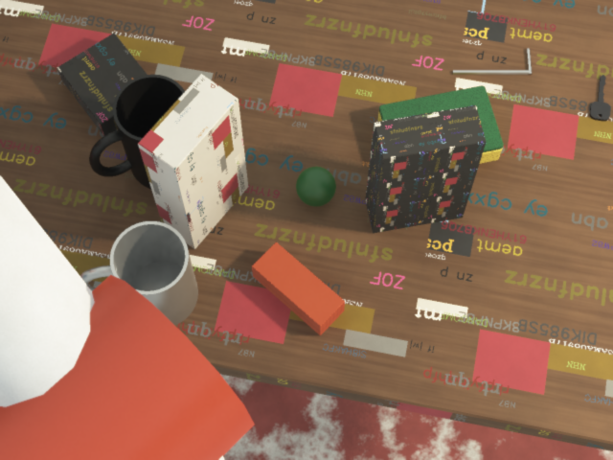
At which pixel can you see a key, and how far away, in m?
(601, 104), 1.194 m

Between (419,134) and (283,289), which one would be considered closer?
(419,134)

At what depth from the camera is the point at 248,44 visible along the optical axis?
122.7 centimetres

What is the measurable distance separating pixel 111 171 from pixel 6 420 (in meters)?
0.612

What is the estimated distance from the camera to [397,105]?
1162mm

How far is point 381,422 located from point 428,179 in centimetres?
101.9

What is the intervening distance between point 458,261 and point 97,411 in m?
0.646

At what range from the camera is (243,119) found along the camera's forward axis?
1192 mm

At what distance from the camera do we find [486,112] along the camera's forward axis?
1.159 m

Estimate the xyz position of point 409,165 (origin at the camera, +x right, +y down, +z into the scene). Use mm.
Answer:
(90, -57, 1010)

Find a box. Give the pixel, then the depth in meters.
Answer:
[196,160], 0.998 meters

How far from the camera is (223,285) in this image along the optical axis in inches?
44.18

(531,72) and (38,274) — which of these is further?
(531,72)

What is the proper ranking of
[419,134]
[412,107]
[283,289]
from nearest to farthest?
[419,134] < [283,289] < [412,107]

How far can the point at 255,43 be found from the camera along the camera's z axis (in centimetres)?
122.7

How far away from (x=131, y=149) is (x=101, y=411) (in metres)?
0.578

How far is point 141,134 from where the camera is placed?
1.173 meters

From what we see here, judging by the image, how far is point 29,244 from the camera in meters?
0.559

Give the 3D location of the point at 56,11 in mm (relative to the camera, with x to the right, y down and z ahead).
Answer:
(-270, -237, 1244)
